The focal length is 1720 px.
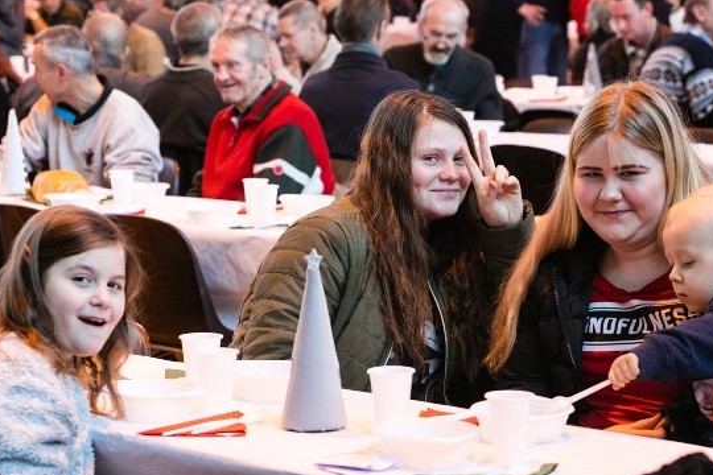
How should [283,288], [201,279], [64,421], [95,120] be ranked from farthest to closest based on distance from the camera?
[95,120]
[201,279]
[283,288]
[64,421]

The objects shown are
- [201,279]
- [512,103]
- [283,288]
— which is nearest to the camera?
[283,288]

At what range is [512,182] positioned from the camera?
341 centimetres

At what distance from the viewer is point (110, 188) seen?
6236mm

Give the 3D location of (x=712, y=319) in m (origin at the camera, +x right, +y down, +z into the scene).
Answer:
(0.57, 0.13, 2.76)

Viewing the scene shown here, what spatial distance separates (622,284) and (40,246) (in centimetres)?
111

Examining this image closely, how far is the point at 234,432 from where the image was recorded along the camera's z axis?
2767 mm

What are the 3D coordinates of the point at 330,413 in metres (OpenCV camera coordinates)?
(-0.04, 0.28, 2.76)

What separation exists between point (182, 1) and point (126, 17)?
1.22m

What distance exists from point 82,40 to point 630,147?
3393mm

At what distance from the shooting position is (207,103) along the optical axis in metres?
6.96

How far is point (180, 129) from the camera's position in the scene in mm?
7020

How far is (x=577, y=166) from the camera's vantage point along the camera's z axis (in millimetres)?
3224

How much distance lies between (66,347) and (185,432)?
25 cm

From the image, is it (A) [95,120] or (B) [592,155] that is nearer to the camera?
(B) [592,155]

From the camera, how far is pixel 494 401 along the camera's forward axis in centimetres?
251

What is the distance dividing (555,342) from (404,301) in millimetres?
310

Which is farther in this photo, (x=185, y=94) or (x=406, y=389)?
(x=185, y=94)

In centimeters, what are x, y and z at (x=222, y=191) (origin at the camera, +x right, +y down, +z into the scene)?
(-45, -15, 583)

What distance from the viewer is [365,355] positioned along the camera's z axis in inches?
132

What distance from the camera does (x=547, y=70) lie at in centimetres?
1244

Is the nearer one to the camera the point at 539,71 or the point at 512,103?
the point at 512,103

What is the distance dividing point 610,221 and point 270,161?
2.61 m
